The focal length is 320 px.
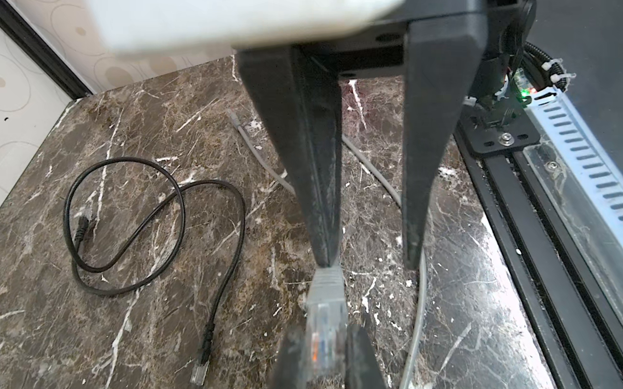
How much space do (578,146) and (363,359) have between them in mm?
364

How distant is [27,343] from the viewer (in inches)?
15.40

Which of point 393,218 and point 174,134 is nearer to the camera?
point 393,218

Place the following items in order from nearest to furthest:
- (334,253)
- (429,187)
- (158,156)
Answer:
(429,187) < (334,253) < (158,156)

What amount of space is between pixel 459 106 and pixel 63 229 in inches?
21.49

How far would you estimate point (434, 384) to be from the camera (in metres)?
0.260

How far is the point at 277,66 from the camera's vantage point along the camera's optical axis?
9.8 centimetres

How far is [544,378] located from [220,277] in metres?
0.298

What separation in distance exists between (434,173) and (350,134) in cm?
32.9

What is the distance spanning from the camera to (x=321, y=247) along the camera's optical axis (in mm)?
123

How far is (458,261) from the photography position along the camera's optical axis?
0.300 metres

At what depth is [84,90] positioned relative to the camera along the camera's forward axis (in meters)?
0.739

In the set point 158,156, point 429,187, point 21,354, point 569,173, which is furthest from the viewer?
point 158,156

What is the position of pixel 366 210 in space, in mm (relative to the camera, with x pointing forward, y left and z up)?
(354, -61, -15)

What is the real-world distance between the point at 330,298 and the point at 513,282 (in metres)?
0.244

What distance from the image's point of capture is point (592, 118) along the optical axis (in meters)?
0.329

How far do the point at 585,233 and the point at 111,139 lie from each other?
669 mm

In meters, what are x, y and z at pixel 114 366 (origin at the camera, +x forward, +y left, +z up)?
(0.346, 0.195, -0.157)

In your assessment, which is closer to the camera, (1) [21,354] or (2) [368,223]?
(2) [368,223]

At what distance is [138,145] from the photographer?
21.15 inches

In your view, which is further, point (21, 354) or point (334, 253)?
point (21, 354)

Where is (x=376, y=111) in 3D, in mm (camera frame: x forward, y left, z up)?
(426, -90, 107)

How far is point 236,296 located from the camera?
1.134ft
